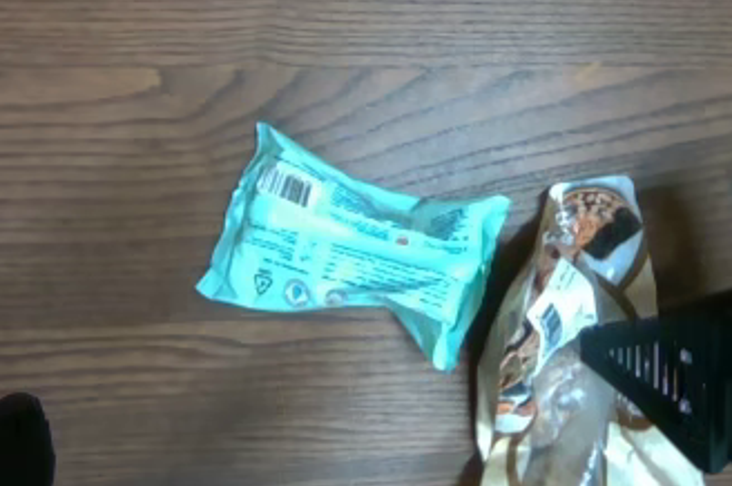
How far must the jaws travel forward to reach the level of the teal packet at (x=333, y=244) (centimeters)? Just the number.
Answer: 21.1
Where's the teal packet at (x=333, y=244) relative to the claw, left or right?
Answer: left
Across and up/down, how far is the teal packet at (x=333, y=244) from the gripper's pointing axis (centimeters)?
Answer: left 4.0, down 9.8
